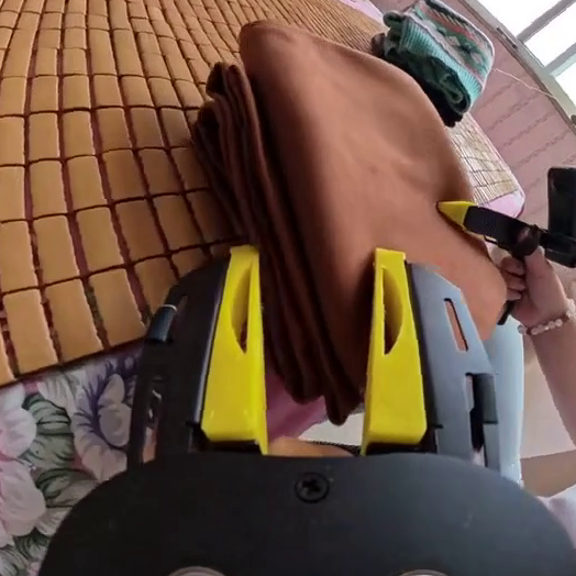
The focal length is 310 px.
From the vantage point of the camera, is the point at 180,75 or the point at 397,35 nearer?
the point at 180,75

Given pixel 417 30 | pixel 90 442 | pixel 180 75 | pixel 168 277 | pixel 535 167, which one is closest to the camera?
pixel 90 442

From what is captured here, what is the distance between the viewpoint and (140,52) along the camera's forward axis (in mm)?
270

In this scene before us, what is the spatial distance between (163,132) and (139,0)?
0.301m

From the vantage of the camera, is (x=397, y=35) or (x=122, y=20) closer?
(x=122, y=20)

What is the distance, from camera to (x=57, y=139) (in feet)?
0.640

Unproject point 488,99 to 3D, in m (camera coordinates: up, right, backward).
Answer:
(1.236, 1.335, -1.533)

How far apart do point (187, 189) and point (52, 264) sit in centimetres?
12.4

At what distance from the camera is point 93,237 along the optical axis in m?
0.194

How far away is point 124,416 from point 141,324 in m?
0.059

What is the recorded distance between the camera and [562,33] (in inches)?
41.62

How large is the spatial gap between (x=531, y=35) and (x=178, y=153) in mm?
2550

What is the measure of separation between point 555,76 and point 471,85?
1641 mm

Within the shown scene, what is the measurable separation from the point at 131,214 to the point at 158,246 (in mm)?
33

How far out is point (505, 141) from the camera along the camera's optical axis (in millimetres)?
1568

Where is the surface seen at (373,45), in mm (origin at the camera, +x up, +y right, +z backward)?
(772, 260, -770)

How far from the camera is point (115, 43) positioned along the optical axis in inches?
10.00

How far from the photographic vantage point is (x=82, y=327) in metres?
0.173

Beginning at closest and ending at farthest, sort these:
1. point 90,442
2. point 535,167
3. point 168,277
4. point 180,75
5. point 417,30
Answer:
point 90,442, point 168,277, point 180,75, point 417,30, point 535,167

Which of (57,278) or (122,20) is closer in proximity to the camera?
(57,278)

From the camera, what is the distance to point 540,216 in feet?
5.179

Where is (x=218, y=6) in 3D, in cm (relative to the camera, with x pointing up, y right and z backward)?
(50.7, -14.7, -41.2)

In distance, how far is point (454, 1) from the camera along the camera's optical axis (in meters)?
1.379
